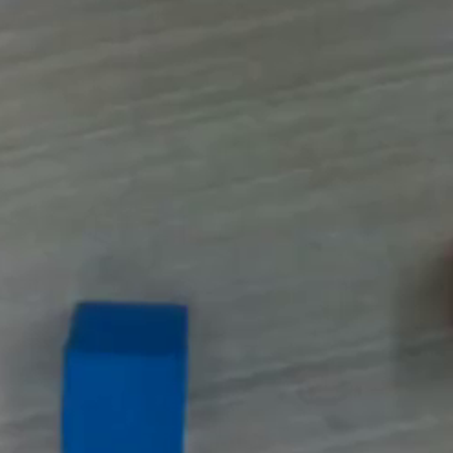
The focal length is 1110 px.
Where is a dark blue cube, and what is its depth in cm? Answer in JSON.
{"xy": [123, 397], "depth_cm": 22.8}
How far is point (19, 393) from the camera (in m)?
0.26
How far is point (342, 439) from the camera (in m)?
0.26
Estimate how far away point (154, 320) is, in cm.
24.3
